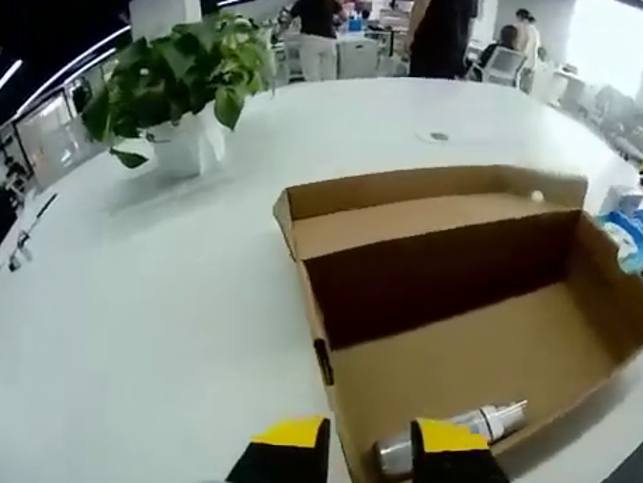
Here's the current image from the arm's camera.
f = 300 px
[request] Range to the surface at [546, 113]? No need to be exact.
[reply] 74 centimeters.
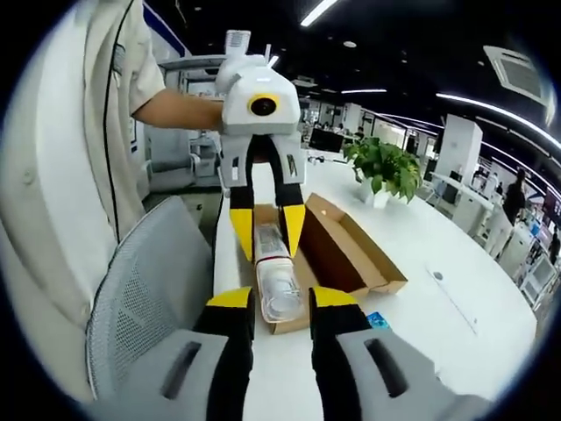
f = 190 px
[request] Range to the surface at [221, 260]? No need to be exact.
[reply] 40 centimeters.
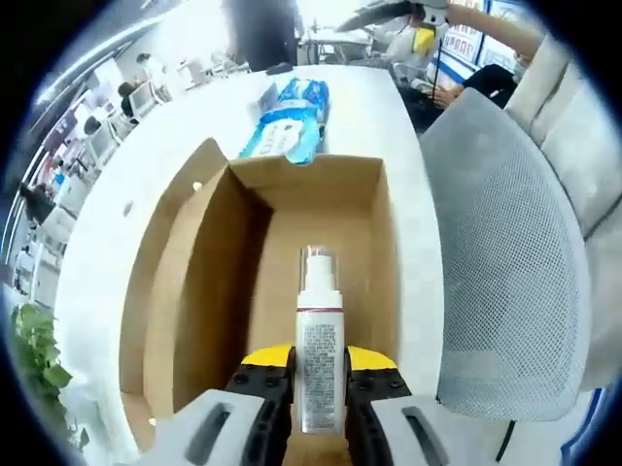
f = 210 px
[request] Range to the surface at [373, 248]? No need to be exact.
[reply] 21 centimeters.
